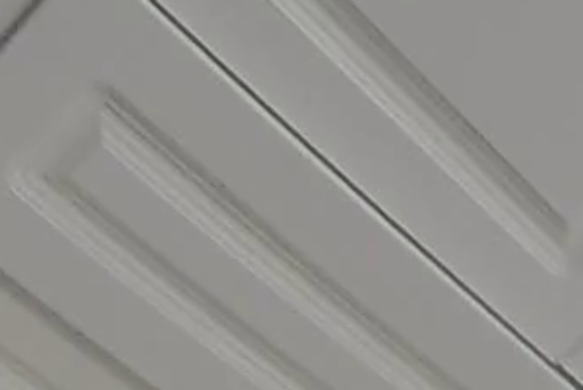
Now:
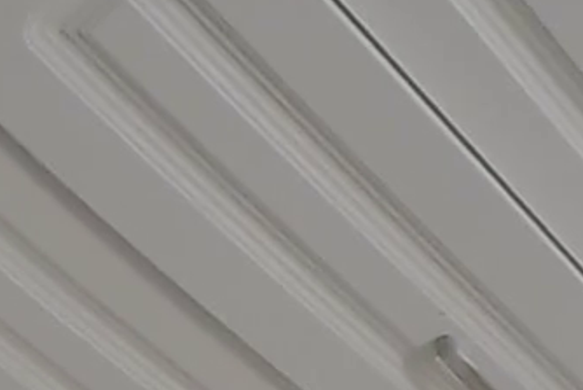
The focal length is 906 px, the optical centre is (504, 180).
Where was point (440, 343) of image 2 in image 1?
out of view
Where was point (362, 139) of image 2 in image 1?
[324, 252]
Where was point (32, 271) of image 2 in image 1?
out of view
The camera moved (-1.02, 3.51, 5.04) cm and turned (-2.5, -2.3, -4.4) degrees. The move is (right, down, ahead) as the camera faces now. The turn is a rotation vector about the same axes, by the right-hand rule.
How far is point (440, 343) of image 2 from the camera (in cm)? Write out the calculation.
Same point in image 1: out of view, so can't triangulate
Depth by eye ≈ 55.4 cm
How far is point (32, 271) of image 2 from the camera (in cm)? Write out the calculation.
Same point in image 1: out of view, so can't triangulate
Depth by eye ≈ 50.6 cm
